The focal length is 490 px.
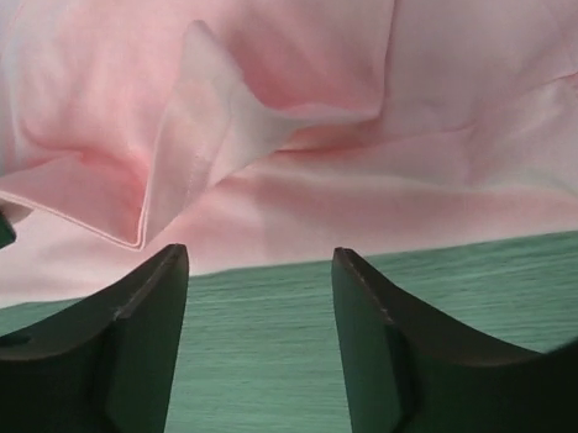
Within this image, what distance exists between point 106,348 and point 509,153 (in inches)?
4.48

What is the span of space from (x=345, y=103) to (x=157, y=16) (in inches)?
3.23

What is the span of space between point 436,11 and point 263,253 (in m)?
0.11

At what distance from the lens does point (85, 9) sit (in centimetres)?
19.2

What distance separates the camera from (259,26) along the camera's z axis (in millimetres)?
169

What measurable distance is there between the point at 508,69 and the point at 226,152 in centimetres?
9.3

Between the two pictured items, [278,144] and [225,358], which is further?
[225,358]

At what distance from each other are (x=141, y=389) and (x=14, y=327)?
0.28 metres

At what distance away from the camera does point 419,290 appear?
187 mm

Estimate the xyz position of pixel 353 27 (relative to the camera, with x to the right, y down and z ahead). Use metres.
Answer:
(0.021, -0.062, 0.156)

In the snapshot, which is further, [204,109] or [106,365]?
[204,109]

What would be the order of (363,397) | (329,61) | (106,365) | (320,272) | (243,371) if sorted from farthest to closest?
(243,371) → (320,272) → (329,61) → (363,397) → (106,365)

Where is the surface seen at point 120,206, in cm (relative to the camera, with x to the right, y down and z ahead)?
(-7.0, -0.4, 19.7)

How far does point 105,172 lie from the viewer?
0.659ft

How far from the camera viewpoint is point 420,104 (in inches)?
6.24

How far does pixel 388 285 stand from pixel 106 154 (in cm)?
14.7

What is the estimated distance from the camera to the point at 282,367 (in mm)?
233

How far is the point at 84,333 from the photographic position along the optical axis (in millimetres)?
76

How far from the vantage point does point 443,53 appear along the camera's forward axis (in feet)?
0.49

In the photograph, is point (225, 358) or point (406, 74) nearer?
point (406, 74)

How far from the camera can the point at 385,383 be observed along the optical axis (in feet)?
0.28

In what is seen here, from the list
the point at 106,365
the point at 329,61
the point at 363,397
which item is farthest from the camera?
the point at 329,61

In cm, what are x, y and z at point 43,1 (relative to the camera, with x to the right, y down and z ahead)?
(-10.4, -9.2, 19.6)
